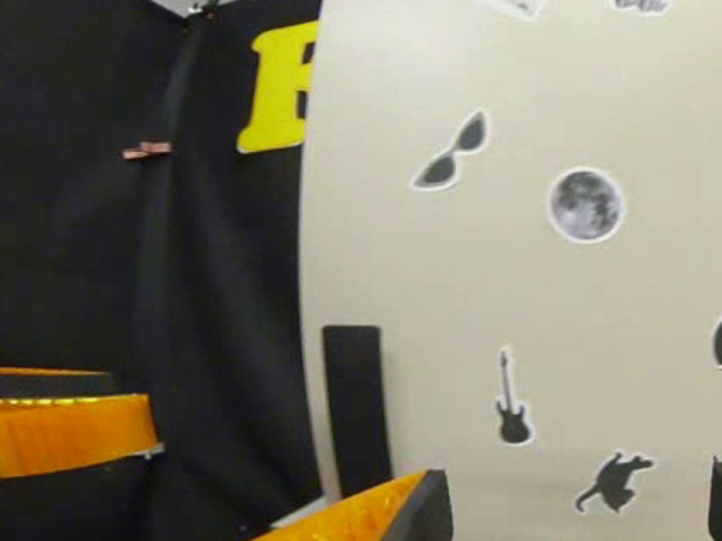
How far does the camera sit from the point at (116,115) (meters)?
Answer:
Somewhere near 1.19 m.
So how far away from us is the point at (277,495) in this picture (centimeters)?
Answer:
100 cm or so.
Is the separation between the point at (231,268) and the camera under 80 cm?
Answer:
No.
